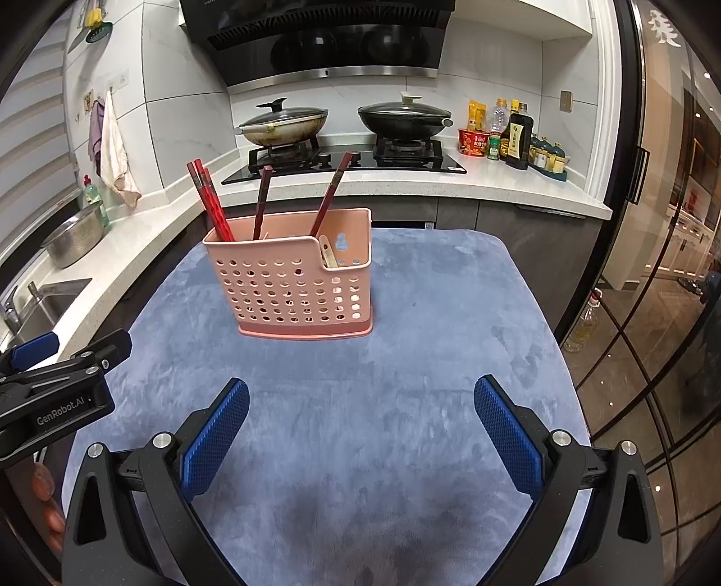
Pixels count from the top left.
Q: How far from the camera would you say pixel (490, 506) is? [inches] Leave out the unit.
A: 7.4
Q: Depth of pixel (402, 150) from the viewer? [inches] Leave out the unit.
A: 33.4
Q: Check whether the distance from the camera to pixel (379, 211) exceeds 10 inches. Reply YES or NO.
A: YES
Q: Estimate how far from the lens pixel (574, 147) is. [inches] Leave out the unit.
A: 28.8
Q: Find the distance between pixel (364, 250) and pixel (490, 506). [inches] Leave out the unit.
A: 12.2
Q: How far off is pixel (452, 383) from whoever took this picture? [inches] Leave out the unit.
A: 11.7
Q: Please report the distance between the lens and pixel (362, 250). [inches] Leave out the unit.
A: 12.9
